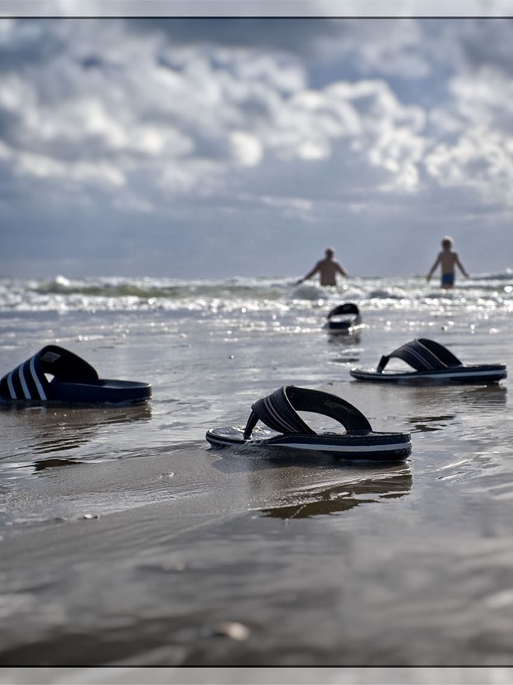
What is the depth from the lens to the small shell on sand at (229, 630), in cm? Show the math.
Opposite edges: (215, 626), (250, 635)
True span across the line of sight ≈ 9.2 cm
Span in the image = √((250 − 215)² + (635 − 626)²) = 36 px
Focal length ≈ 840 px
Distance from the camera = focal length × true span ÷ span in the image = 840 × 9.2 ÷ 36 = 214.7 cm
